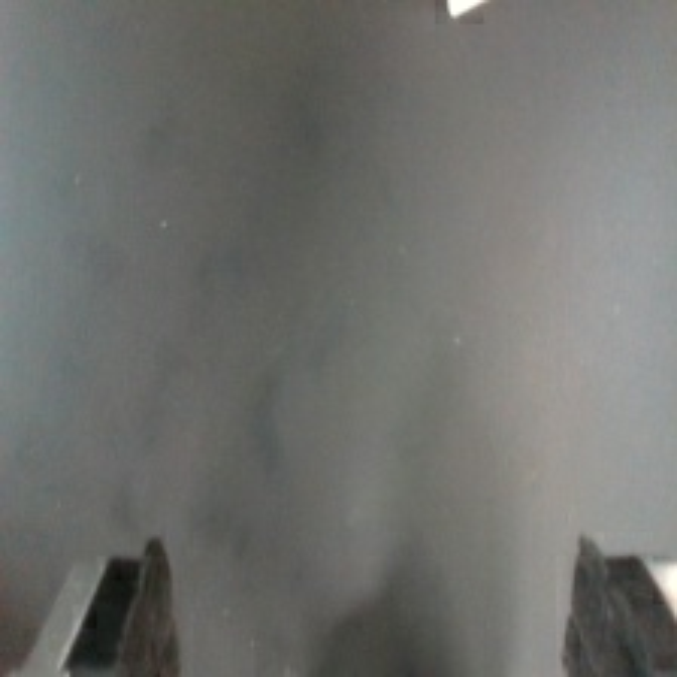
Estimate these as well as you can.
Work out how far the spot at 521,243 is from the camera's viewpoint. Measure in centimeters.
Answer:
16.9
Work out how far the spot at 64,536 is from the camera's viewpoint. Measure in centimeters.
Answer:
17.6
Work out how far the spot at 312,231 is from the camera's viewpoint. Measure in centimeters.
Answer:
16.4
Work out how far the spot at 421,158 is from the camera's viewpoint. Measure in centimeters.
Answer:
16.3
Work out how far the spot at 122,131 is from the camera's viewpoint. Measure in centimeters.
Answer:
15.6
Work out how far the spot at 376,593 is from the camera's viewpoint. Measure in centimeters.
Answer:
18.6
